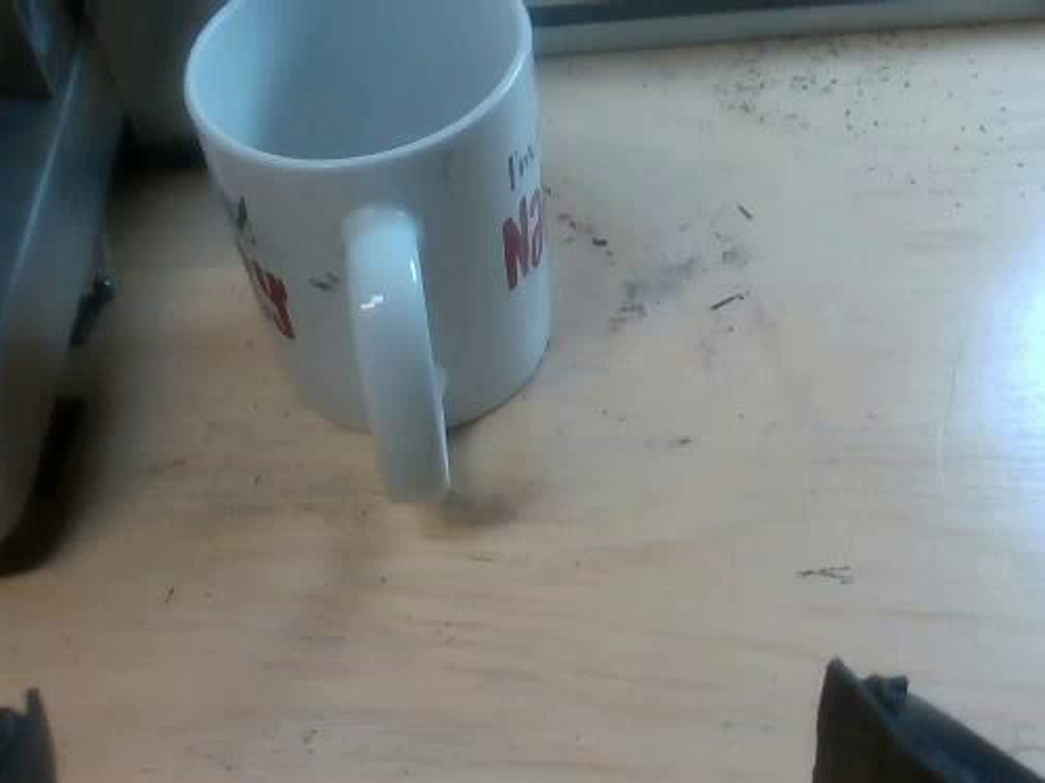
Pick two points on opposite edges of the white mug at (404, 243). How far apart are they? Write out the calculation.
True size ≈ 7.8 cm
Edges: (241, 256), (546, 233)
Apparent size = sqrt((546 - 241)^2 + (256 - 233)^2) = 306 px
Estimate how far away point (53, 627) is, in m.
0.333
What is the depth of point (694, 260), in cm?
37.6
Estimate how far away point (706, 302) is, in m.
0.366
